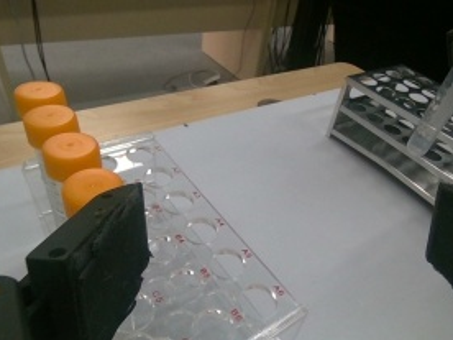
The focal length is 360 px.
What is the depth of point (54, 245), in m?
0.066
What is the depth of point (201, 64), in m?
2.152
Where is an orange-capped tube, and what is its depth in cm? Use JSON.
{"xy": [36, 94], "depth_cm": 16.0}
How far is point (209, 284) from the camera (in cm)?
16.1
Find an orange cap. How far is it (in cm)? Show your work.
Position in the image: (91, 181)
Edge pixels: (63, 200), (111, 171)
Apparent span = √((111 − 63)² + (200 − 171)²) = 56 px
True span ≈ 1.8 cm
Distance = focal length × true span / apparent span = 360 × 1.8 / 56 = 11.6 cm
